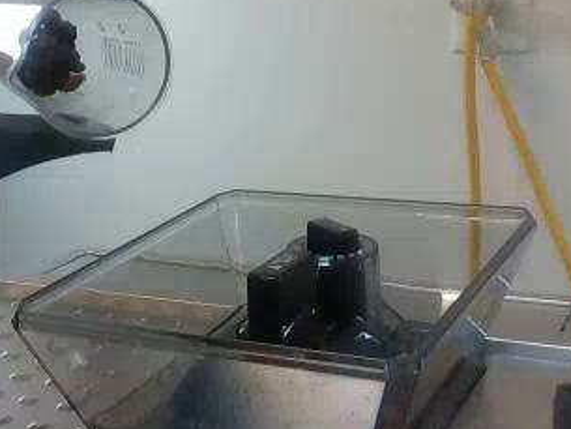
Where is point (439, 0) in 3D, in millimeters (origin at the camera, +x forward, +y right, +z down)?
(1189, 155, -217)

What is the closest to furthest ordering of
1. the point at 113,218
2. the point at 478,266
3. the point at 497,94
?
the point at 478,266 < the point at 497,94 < the point at 113,218

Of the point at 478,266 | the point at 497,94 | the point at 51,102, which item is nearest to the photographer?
the point at 51,102

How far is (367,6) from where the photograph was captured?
1218 millimetres

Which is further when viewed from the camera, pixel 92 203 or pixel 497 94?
pixel 92 203

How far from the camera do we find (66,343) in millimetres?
340

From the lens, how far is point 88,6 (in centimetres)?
38.8

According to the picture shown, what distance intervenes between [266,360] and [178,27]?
1.028 m

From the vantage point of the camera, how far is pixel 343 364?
31.1 centimetres

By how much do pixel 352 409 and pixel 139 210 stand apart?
3.521ft

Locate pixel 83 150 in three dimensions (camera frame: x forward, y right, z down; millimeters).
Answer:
(406, -72, -23)

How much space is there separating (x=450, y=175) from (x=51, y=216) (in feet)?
1.687

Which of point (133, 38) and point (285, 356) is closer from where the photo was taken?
point (285, 356)

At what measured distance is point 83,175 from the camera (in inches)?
54.87

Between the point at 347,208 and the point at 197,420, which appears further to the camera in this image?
the point at 347,208

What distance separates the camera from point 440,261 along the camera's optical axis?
17.72 inches

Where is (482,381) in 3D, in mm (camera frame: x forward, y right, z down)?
(431, 72, 62)

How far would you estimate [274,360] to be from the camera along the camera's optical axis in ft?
1.037

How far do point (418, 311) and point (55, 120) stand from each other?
16.2cm

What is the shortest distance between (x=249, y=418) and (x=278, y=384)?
0.016 meters

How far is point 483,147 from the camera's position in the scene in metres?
1.191

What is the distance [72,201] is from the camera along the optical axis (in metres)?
1.406

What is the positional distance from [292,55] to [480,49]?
20.9 centimetres
